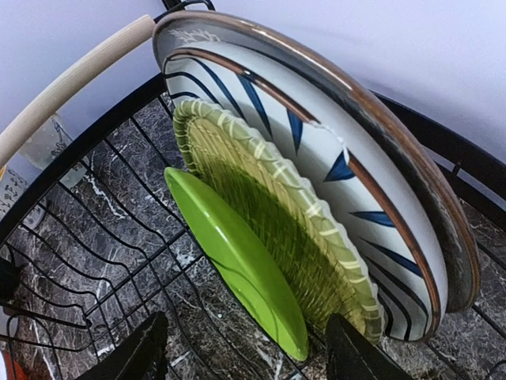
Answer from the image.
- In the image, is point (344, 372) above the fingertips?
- No.
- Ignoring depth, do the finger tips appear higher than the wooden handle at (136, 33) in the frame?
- No.
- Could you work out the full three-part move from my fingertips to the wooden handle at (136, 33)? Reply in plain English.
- To land the fingertips on the wooden handle at (136, 33), translate the gripper 79 mm to the left, 119 mm up and 131 mm forward.
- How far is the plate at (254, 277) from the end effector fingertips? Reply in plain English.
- Straight-line range from the fingertips to the plate at (254, 277): 20 mm.
